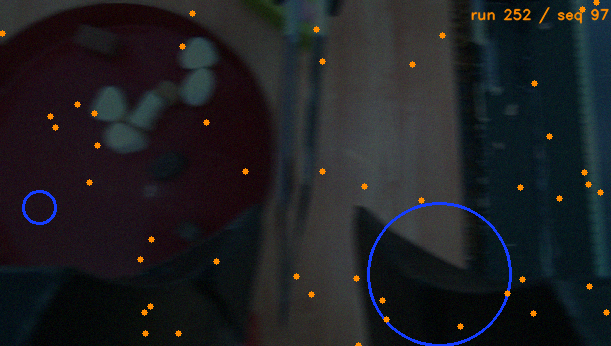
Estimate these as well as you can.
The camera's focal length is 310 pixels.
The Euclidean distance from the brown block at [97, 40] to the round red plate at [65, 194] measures 16 cm.
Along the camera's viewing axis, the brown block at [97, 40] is 30 cm out.
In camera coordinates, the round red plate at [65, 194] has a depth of 30 cm.
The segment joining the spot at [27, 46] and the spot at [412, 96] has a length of 39 cm.
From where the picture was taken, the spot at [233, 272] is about 9 cm away.
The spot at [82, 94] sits 31 cm from the camera.
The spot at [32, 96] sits 31 cm from the camera.
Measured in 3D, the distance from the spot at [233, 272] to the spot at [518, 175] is 34 cm.
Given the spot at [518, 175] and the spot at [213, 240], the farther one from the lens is the spot at [518, 175].
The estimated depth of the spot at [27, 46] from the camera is 31 cm.
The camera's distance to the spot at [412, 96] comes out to 33 cm.
